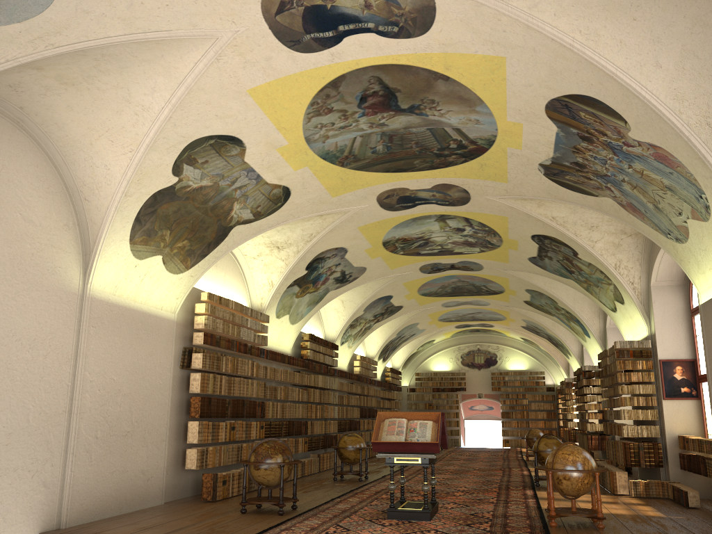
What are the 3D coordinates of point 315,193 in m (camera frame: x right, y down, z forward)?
(-0.98, -2.06, 14.81)

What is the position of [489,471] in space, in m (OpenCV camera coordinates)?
(4.66, 6.74, 21.58)

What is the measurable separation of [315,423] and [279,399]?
141 inches

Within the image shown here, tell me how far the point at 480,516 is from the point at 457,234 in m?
9.63

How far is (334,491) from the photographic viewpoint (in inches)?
626

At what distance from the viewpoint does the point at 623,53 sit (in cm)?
836

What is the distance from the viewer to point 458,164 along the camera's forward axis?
45.4 feet

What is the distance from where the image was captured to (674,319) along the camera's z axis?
15733mm

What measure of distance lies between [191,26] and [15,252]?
4.56 metres

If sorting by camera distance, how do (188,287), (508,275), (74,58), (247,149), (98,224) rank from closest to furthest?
(74,58) < (98,224) < (247,149) < (188,287) < (508,275)

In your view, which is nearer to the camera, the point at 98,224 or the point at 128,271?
the point at 98,224

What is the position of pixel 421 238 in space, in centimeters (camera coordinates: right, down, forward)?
(208, -132, 1974)

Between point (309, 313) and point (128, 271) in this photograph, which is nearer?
point (128, 271)

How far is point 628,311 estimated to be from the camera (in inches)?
685

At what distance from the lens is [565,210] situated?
15.4 meters

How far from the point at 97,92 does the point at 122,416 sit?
244 inches

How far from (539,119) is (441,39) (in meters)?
2.65

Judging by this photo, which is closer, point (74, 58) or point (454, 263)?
point (74, 58)

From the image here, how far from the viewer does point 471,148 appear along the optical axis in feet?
42.3

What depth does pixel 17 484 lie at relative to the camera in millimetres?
9620

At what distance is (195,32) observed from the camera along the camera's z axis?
873 cm

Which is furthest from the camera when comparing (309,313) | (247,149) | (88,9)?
(309,313)

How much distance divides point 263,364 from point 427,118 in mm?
10376
